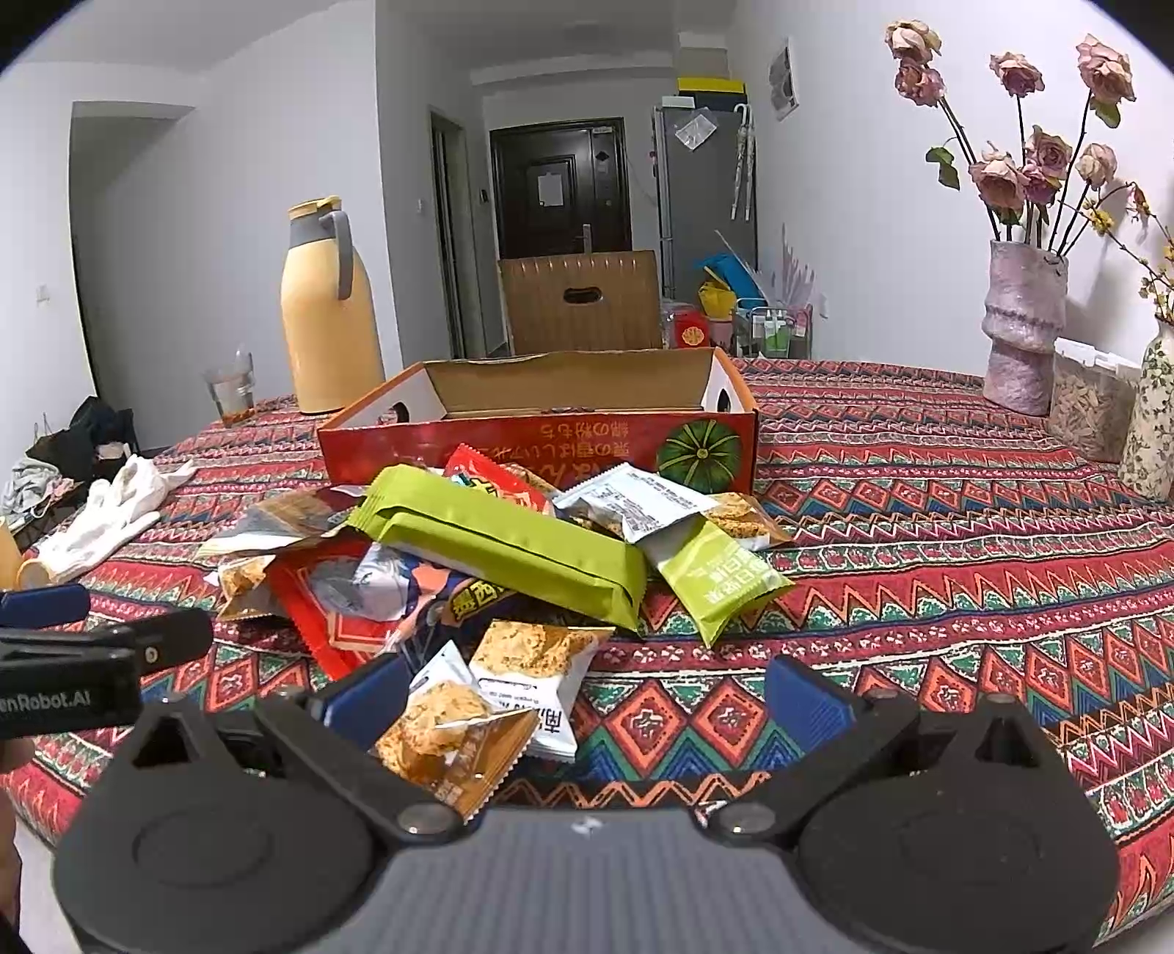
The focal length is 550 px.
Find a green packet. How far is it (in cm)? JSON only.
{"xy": [470, 531], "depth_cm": 24.7}
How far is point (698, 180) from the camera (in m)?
2.593
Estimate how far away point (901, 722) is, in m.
0.074
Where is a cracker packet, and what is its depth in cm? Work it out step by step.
Location: (523, 664)
Endpoints: (471, 660), (577, 692)
Size in the image = sqrt((577 - 471)**2 + (692 - 660)**2) = 111 px
True size ~ 4.6 cm
Distance = focal length * true size / size in the image = 550 * 4.6 / 111 = 22.8 cm
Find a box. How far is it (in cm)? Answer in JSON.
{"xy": [569, 415], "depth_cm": 35.4}
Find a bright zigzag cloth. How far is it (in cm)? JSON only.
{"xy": [960, 558], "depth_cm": 29.8}
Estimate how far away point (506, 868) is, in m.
0.048
